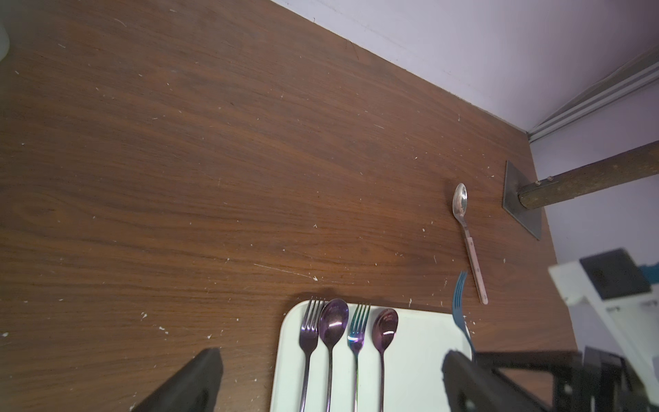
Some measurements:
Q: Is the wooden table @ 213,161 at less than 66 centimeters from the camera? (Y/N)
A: Y
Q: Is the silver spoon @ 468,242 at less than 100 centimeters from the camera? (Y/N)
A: Y
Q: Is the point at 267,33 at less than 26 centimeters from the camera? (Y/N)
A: N
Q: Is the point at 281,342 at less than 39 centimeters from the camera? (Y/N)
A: Y
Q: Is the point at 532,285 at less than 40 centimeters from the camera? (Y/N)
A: N
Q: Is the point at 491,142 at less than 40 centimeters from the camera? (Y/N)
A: N
